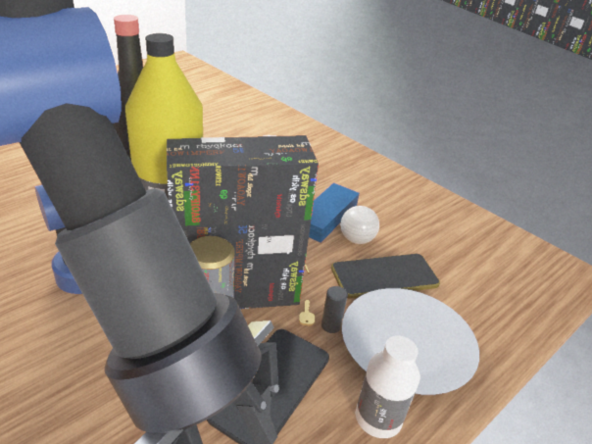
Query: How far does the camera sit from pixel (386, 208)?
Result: 877 millimetres
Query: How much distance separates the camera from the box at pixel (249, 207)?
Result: 569 millimetres
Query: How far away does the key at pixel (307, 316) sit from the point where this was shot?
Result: 663 millimetres
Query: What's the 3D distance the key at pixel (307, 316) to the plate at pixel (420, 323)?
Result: 144 millimetres
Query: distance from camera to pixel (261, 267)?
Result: 626 millimetres
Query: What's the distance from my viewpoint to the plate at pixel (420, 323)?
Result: 671 millimetres
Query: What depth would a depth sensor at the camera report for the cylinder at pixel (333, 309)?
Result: 621 millimetres
